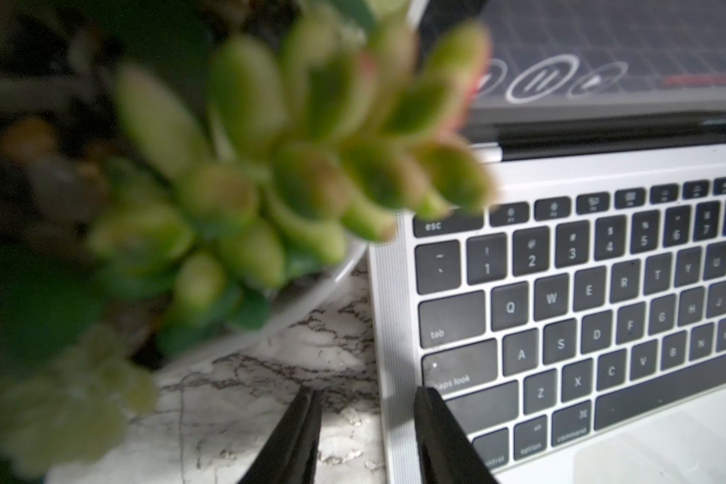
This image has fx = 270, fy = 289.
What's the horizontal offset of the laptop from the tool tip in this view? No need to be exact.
Right by 84 millimetres

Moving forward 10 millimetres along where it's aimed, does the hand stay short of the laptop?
Yes

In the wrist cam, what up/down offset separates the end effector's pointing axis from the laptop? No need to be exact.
Up by 14 millimetres

